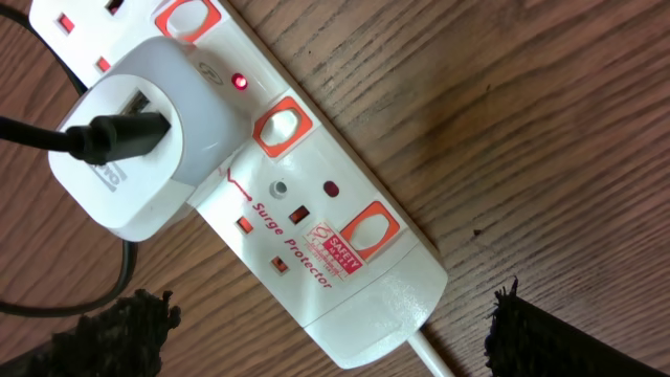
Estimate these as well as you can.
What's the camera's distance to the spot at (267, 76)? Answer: 5 inches
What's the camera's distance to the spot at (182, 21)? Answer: 5 inches
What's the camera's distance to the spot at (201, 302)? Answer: 7 inches
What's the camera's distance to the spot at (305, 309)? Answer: 6 inches
